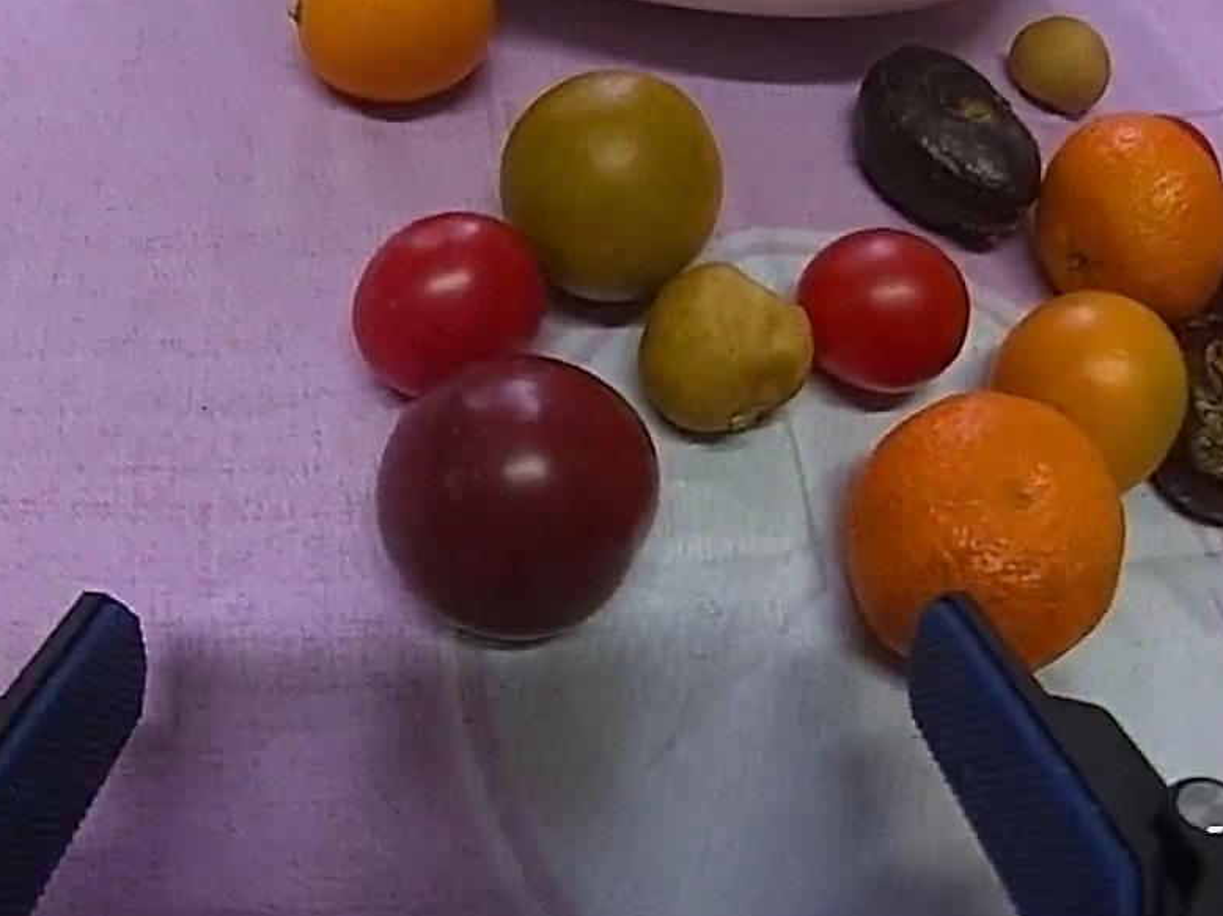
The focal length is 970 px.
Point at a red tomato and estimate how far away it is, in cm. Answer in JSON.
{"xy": [455, 288], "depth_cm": 14.2}
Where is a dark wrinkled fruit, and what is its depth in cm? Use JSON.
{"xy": [943, 145], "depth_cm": 17.8}
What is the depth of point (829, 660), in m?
0.139
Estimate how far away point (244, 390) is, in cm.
15.3
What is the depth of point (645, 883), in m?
0.118
